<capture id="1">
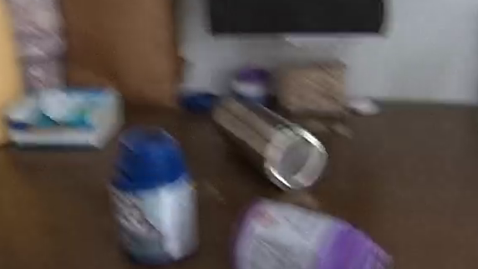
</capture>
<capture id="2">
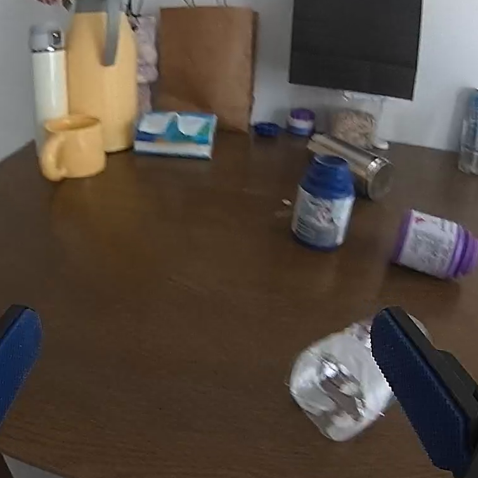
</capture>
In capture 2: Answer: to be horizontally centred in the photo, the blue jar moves left.
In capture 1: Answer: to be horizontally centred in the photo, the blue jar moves right.
